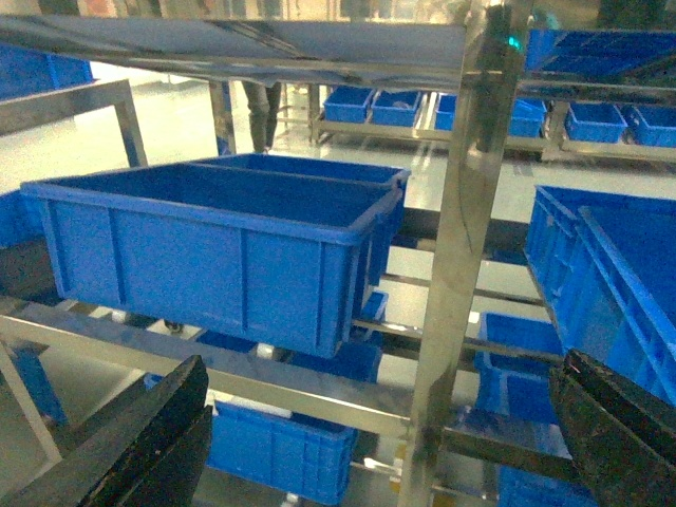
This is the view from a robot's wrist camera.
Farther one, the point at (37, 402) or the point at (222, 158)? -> the point at (222, 158)
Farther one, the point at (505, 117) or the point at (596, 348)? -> the point at (596, 348)
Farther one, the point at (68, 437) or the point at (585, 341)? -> the point at (68, 437)
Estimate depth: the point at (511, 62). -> about 27.4 centimeters
